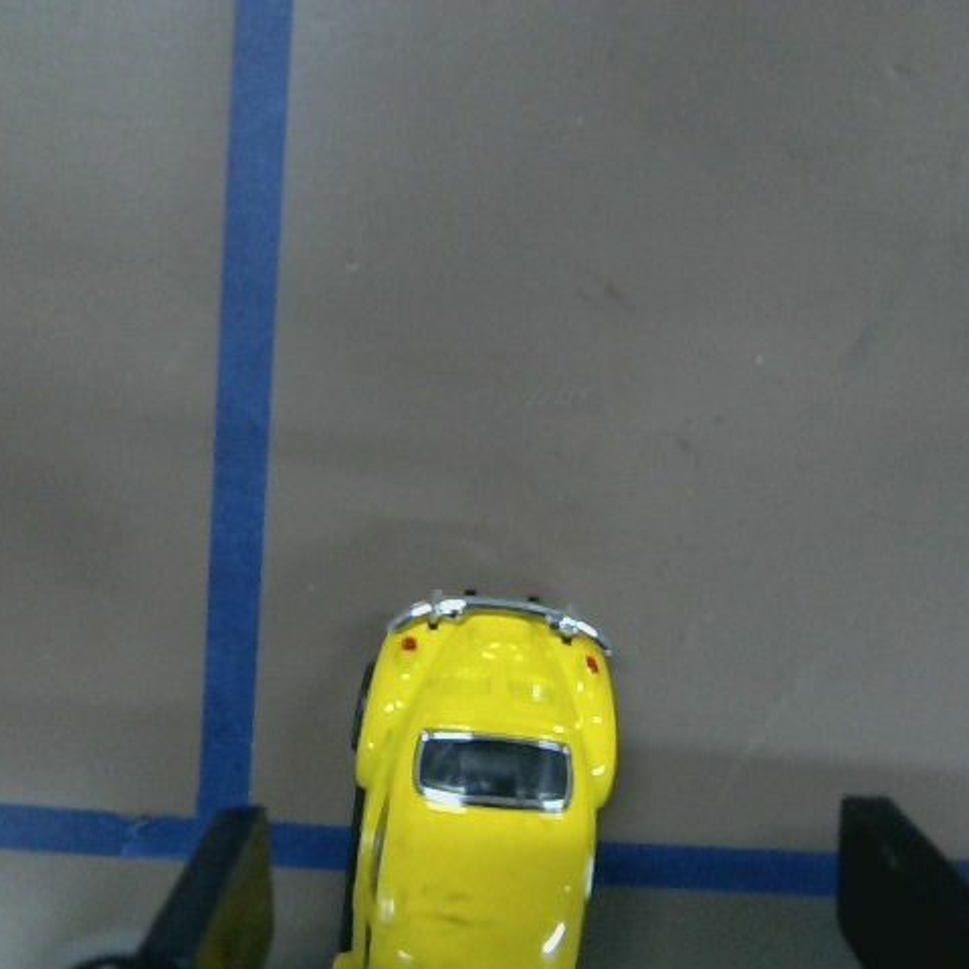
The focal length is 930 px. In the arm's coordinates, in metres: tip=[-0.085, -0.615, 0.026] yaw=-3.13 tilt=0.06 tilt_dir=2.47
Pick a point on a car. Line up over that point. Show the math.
Car: pixel (485, 727)
Going straight down, the gripper lands at: (549, 828)
Offset right in the picture ≈ -0.011 m
Offset up in the picture ≈ 0.017 m
Picture right, in the arm's axes = (cos(yaw), sin(yaw)) = (cos(-3.13), sin(-3.13)) = (-1.000, -0.012)
Picture up, in the arm's axes = (-sin(yaw), cos(yaw)) = (0.012, -1.000)
Move = offset right × picture right + offset up × picture up = -0.011 × (-1.000, -0.012) + 0.017 × (0.012, -1.000) = (0.011, -0.017) m
Goal = tip + move = (-0.085, -0.615) + (0.011, -0.017) = (-0.074, -0.632) m
Length of the move = √(0.011² + (-0.017)²) = 0.02025 m
Lined up before moving (within 0.02 m)? 0.02025 ≥ 0.02, so no
